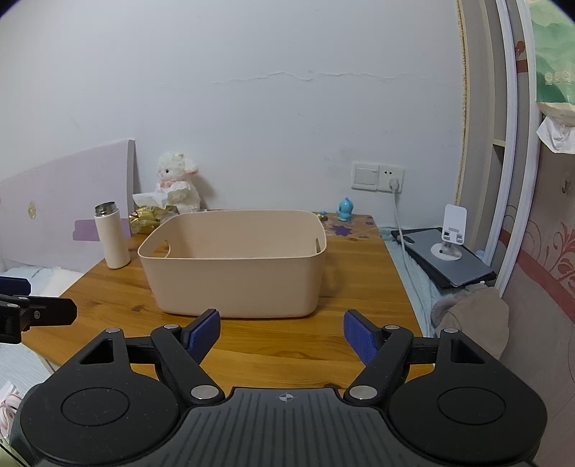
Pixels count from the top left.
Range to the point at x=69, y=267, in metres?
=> From the viewpoint of this photo, the point at x=69, y=267 is 0.968 m away.
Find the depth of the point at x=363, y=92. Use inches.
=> The estimated depth of the point at x=363, y=92 from the camera is 27.6 in.
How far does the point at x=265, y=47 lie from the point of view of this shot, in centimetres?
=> Relative to the camera, the point at x=265, y=47 sits at a depth of 66.1 cm.
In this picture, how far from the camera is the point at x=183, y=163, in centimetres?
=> The range from the camera to the point at x=183, y=163 is 78.1 cm.
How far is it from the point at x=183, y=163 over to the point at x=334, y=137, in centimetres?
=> The point at x=183, y=163 and the point at x=334, y=137 are 48.3 cm apart.
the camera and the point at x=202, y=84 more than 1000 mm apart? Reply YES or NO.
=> NO
